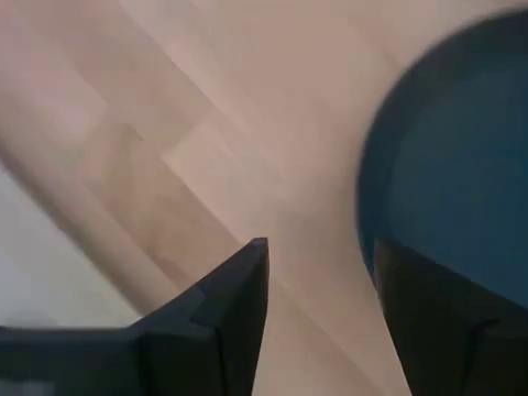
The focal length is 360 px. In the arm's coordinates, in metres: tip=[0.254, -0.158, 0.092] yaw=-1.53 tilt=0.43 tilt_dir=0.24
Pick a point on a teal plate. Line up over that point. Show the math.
Teal plate: at (504, 165)
Where the gripper would land: (326, 238)
Gap right in the image ~ 0.101 m
Gap up in the image ~ 0.042 m
Image right, in the arm's axes = (cos(yaw), sin(yaw)) = (cos(-1.53), sin(-1.53)) = (0.041, -0.999)
Image up, in the arm's axes = (-sin(yaw), cos(yaw)) = (0.999, 0.041)
Move = gap right * image right + gap up * image up = 0.101 * (0.041, -0.999) + 0.042 * (0.999, 0.041) = (0.046, -0.099) m
New position = tip + move = (0.254, -0.158) + (0.046, -0.099) = (0.300, -0.257) m
Length of the move = sqrt(0.046**2 + (-0.099)**2) = 0.109 m
Lined up already (within 0.02 m)? 0.109 >= 0.02, so no
